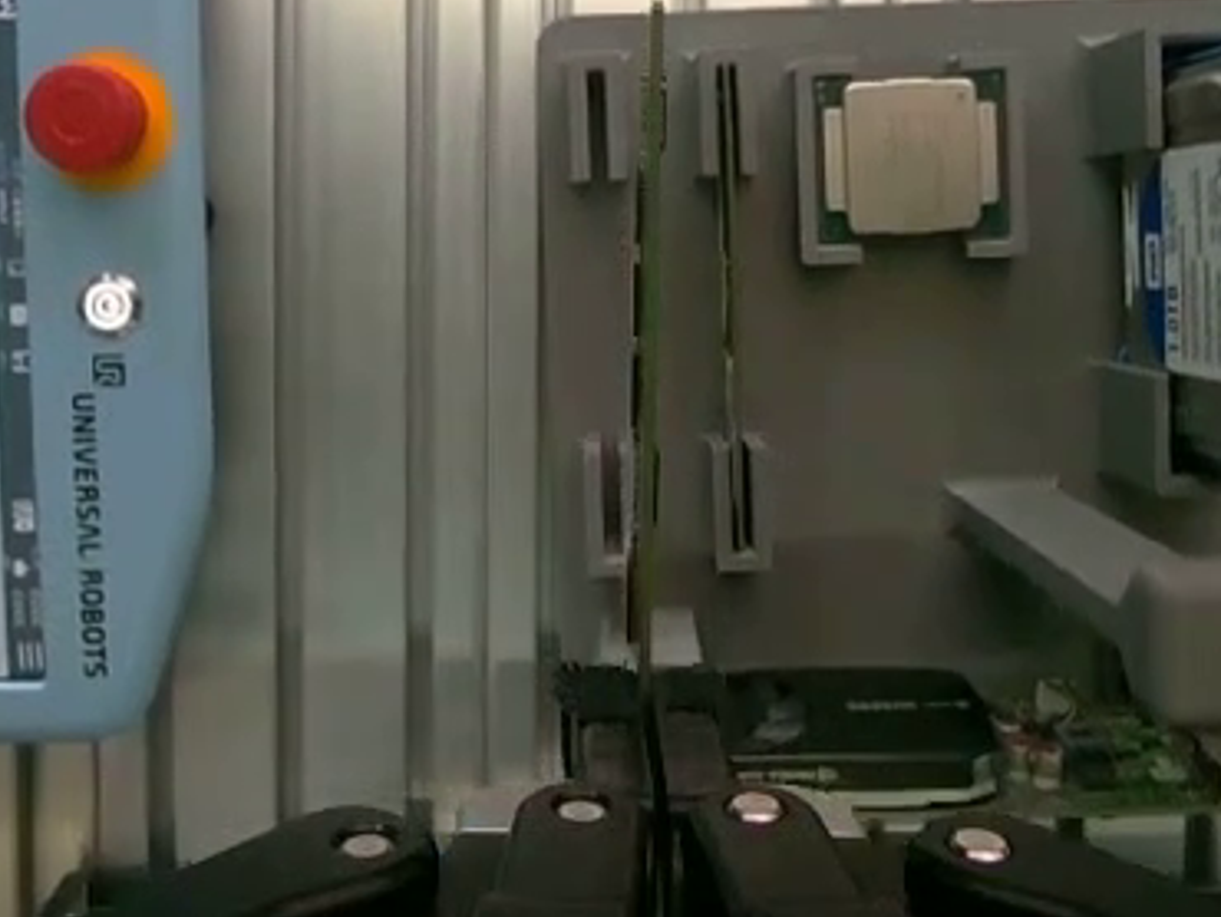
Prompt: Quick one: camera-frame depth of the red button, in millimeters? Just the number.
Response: 330

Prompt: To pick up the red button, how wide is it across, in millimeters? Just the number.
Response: 30

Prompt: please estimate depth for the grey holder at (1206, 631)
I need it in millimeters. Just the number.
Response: 247

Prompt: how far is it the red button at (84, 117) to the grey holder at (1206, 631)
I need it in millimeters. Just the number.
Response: 282

